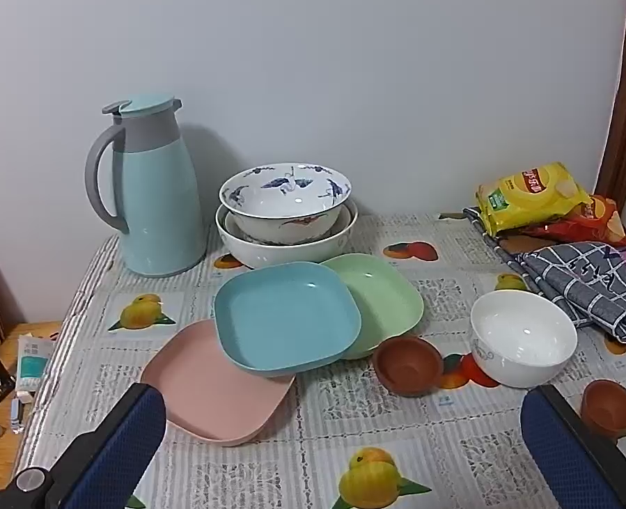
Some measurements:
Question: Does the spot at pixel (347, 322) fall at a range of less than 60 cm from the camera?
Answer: yep

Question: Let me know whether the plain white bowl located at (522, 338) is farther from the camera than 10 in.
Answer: yep

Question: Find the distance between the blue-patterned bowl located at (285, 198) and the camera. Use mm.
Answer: 654 mm

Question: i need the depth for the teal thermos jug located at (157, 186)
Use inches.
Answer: 20.4 in

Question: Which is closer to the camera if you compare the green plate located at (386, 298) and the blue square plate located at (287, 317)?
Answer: the blue square plate

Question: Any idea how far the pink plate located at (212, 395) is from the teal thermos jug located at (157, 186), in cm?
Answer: 27.2 cm

